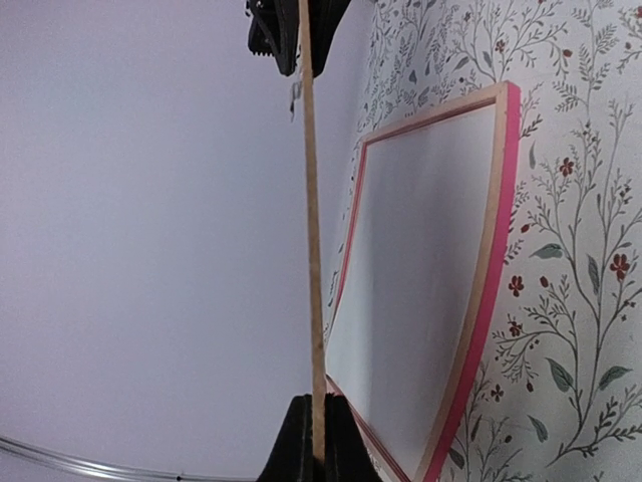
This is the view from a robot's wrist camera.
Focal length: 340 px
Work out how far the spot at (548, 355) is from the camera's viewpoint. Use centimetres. approx. 20.5 centimetres
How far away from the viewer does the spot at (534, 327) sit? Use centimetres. approx. 22.4 centimetres
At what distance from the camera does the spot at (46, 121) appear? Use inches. approx. 19.7 inches
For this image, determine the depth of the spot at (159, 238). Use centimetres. approx. 59.2 centimetres
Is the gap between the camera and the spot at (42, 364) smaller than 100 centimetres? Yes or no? yes
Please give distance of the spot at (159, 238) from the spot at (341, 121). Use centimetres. approx. 42.4 centimetres
